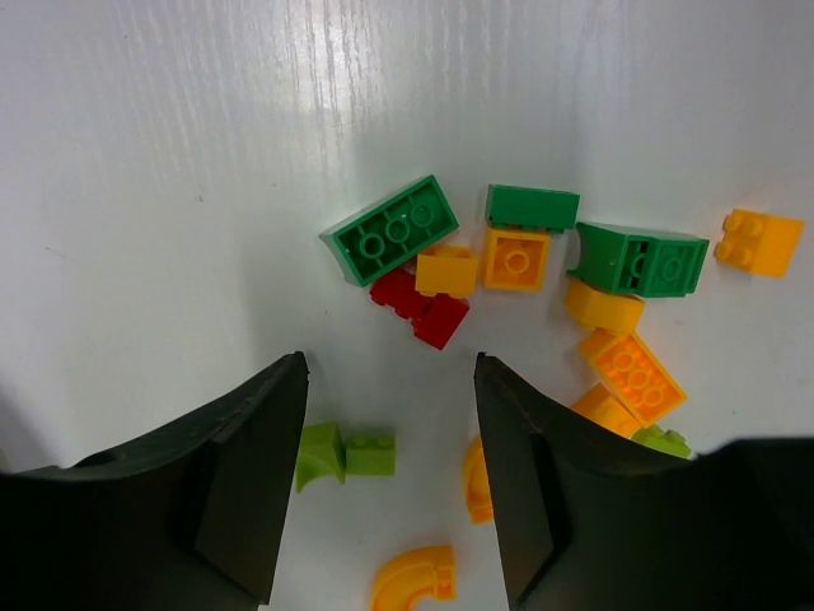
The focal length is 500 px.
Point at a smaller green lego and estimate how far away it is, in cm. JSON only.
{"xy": [369, 455], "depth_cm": 15.8}
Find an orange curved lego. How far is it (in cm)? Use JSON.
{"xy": [420, 573], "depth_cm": 17.5}
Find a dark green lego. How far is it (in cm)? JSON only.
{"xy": [623, 260], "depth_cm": 12.8}
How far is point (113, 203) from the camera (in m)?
0.14
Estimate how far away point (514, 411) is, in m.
0.10
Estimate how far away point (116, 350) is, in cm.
15.2
